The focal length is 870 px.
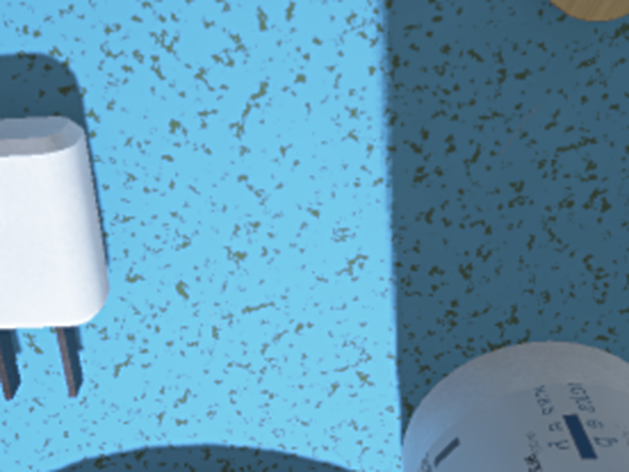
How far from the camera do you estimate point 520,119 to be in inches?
6.17

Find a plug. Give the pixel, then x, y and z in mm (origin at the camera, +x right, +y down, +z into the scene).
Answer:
(7,231), at (-52, -1, 146)

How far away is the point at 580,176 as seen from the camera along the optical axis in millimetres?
161

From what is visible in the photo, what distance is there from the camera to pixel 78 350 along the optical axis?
0.575 ft

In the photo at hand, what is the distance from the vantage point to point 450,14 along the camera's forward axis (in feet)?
0.49

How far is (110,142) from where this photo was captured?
0.16m

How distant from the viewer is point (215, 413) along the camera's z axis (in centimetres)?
18.2
